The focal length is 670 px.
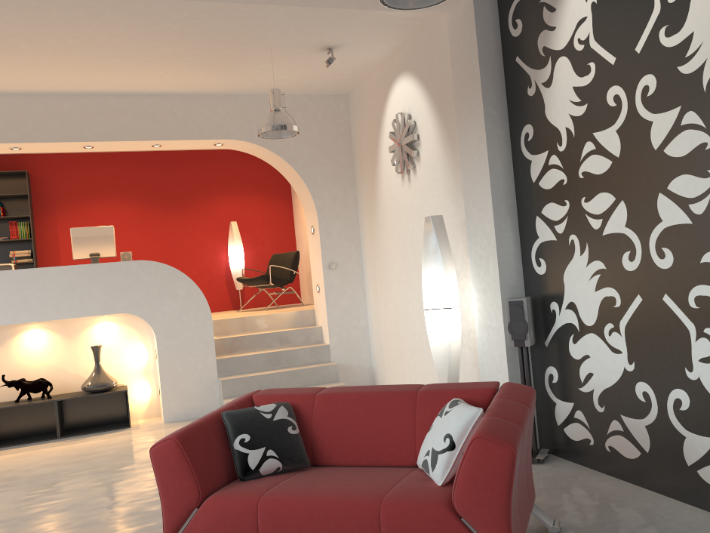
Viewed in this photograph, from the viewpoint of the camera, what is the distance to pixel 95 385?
6.95 metres

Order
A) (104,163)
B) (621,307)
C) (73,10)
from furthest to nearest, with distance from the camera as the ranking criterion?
1. (104,163)
2. (73,10)
3. (621,307)

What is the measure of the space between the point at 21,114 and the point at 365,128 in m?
3.54

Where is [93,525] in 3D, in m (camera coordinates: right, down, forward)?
(-1.59, 1.58, 4.09)

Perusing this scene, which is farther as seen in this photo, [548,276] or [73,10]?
[73,10]

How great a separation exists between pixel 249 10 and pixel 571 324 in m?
3.37

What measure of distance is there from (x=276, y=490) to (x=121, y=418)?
15.7 feet

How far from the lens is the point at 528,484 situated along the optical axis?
327 centimetres

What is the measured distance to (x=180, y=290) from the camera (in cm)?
721

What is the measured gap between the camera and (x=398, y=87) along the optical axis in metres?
6.55

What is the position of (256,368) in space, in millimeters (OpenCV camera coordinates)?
(-1097, 1127, 7440)

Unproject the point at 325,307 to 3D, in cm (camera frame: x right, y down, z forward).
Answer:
(-34, 48, 777)

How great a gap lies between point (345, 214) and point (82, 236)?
296 centimetres

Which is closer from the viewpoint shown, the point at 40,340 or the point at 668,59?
the point at 668,59

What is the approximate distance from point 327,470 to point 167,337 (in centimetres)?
410

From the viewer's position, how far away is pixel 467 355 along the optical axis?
18.6ft

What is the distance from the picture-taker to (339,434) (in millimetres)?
3606

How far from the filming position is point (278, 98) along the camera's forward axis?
6049 mm

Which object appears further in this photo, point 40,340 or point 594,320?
point 40,340

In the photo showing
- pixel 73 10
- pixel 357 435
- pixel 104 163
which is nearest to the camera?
pixel 357 435

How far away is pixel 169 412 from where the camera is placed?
711 cm

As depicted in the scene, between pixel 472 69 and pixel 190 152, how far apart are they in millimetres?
6387

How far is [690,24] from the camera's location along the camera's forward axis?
3266 millimetres
